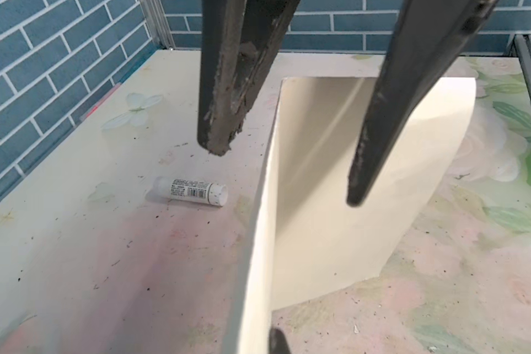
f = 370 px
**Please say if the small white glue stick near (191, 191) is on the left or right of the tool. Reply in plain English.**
For alignment with the small white glue stick near (191, 191), the direction of travel is left.

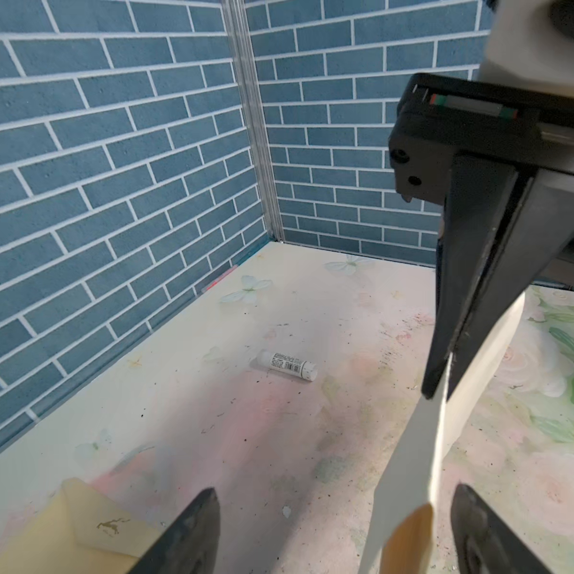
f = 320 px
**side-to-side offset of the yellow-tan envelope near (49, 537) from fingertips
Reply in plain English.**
With respect to the gripper tips, the lateral displacement of the yellow-tan envelope near (49, 537) is 31.2cm to the left.

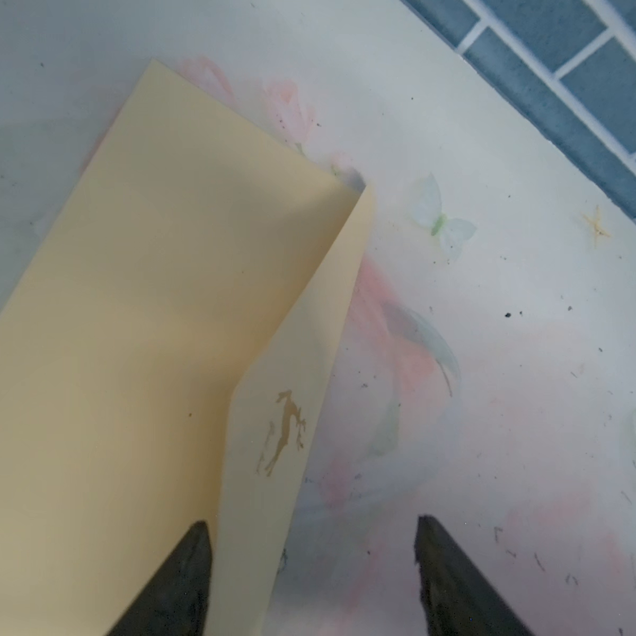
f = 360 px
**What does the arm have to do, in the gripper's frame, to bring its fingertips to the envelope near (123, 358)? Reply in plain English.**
Seen from the gripper's frame, the fingertips reach the envelope near (123, 358) by moving 6.2cm to the left, 2.5cm up and 4.4cm forward.

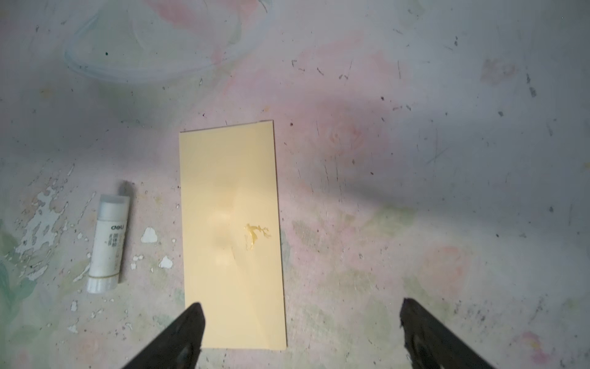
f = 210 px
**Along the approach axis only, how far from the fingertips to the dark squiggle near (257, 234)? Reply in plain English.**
The fingertips would draw even with the dark squiggle near (257, 234) after a forward move of 11.6cm.

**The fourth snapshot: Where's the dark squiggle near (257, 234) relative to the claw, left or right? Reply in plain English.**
To reach the dark squiggle near (257, 234), the hand has to go left.

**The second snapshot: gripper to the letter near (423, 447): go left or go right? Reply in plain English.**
Compared with the jaws, the letter near (423, 447) is off to the right.

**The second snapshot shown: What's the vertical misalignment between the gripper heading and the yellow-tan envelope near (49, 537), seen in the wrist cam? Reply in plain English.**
The up/down offset of the yellow-tan envelope near (49, 537) from the tool axis, in the gripper's own frame, is 27.9cm down.

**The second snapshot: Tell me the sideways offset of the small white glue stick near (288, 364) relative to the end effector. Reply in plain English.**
To be in line with the small white glue stick near (288, 364), the fingertips should slide 6.3cm to the left.

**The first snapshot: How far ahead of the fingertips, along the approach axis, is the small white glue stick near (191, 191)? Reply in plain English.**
Projected onto the approach axis, the distance from the fingertips to the small white glue stick near (191, 191) comes to 33.0cm.

